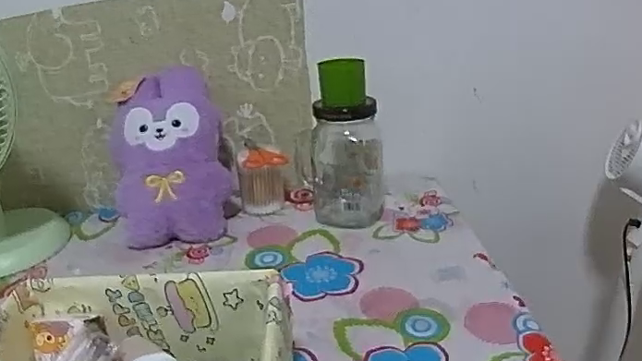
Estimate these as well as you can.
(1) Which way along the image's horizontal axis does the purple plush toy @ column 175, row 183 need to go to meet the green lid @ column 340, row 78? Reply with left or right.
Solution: right
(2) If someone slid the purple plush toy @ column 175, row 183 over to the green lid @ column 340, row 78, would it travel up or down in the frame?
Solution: up
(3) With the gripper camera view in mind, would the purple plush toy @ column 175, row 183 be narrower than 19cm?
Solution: yes
